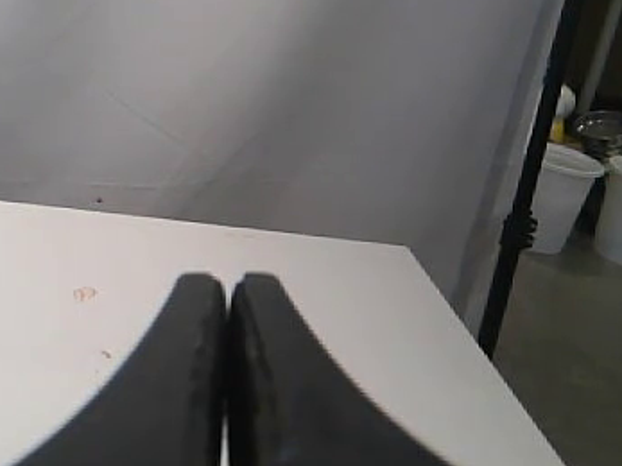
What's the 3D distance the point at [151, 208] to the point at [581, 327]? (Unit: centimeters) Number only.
191.0

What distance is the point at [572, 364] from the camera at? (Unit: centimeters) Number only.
245.4

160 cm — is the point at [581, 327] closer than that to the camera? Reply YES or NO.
NO

